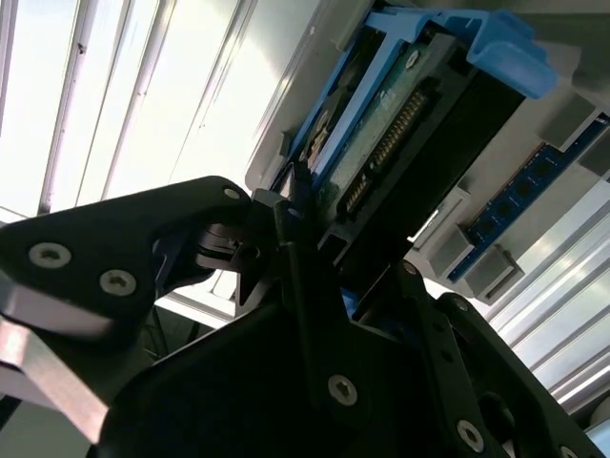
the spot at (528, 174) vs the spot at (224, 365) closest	spot at (224, 365)
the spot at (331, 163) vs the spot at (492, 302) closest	spot at (331, 163)
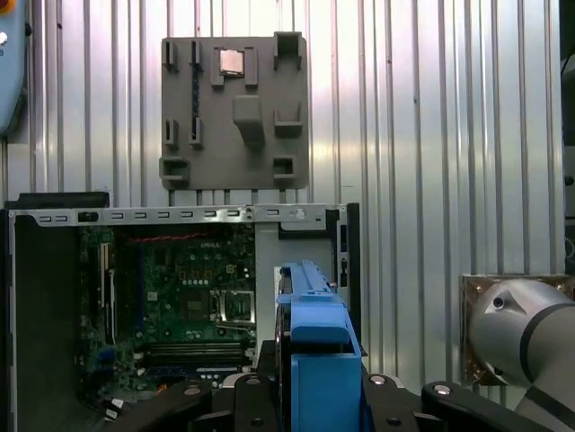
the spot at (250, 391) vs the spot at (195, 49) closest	spot at (250, 391)
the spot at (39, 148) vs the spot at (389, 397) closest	spot at (389, 397)
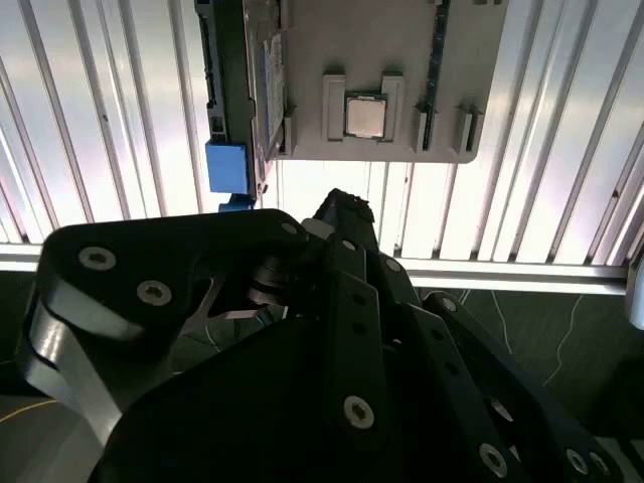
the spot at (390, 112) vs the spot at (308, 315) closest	spot at (308, 315)
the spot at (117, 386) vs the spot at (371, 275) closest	spot at (117, 386)
